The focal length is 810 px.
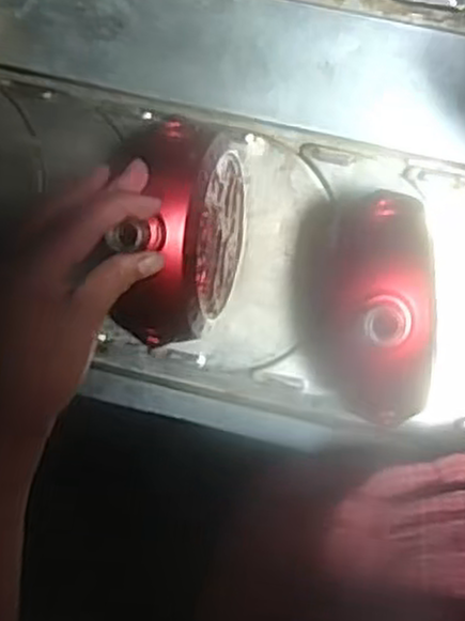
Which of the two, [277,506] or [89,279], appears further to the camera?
[277,506]

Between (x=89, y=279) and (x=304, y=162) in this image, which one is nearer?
(x=89, y=279)

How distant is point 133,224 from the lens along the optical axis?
1.447 feet

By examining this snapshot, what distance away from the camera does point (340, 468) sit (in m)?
0.57

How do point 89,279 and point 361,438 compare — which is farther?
point 361,438

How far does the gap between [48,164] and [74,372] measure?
0.23m

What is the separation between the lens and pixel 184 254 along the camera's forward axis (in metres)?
0.47

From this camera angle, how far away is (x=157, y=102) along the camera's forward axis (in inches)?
23.00

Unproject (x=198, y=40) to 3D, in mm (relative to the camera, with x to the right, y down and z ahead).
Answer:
(-23, -191, 562)

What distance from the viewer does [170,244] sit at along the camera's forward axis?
1.511 ft

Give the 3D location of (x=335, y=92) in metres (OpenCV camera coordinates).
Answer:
(0.072, -0.153, 0.551)

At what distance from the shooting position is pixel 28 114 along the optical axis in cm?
60.6

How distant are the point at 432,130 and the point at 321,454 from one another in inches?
9.55

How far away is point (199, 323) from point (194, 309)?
1.5 cm

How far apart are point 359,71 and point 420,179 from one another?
0.283ft

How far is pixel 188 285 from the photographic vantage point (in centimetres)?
47.7

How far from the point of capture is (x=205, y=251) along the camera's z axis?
0.49m

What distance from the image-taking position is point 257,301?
0.60 m

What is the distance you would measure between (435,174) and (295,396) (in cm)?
19.0

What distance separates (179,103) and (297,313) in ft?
0.57

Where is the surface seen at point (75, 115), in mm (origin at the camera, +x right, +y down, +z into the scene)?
(-114, -144, 602)
